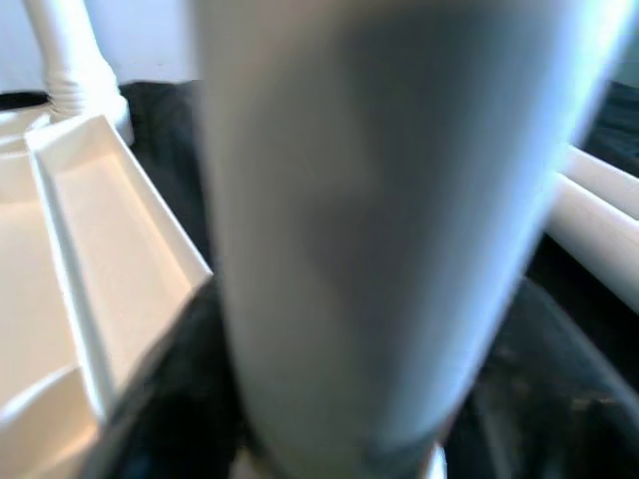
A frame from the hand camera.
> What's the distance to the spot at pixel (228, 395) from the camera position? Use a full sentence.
The z-distance from the camera to the spot at pixel (228, 395) is 2.3 inches.
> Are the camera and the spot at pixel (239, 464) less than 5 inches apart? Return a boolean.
True
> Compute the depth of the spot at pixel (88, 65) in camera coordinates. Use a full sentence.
Looking through the camera, the spot at pixel (88, 65) is about 12.1 inches away.
